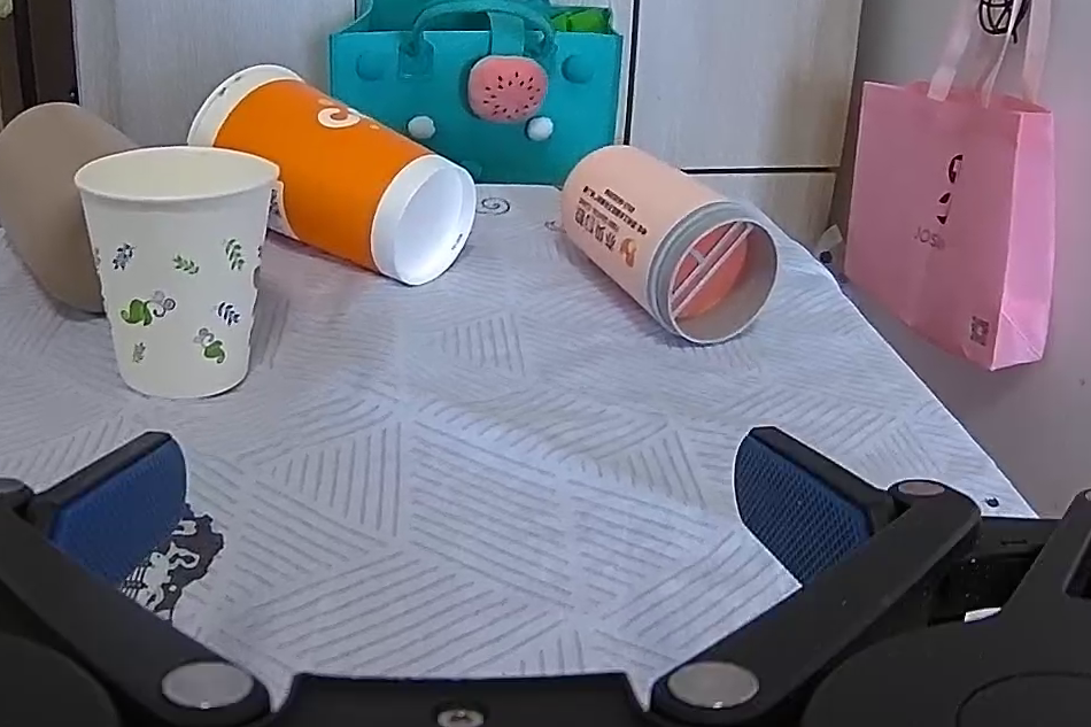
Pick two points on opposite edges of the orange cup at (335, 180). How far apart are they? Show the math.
True span: about 15.3 cm
Edge pixels: (203, 105), (460, 251)
Apparent span = sqrt((460 - 203)^2 + (251 - 105)^2) = 296 px
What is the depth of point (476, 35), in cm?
83.5
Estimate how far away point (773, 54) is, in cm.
110.7
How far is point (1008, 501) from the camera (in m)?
0.254
